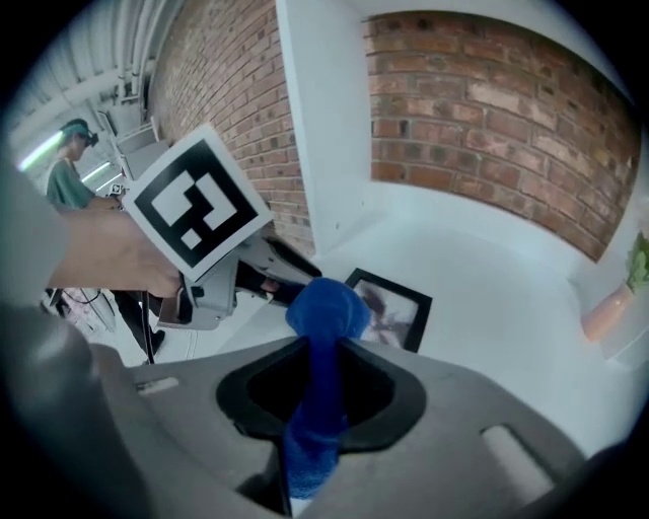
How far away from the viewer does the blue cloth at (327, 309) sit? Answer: 0.111 meters
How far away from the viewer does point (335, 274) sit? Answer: 0.240 meters
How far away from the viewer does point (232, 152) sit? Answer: 0.664 meters
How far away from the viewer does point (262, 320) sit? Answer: 0.186 meters
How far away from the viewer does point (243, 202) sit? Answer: 0.074 meters
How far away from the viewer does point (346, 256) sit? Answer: 0.268 meters
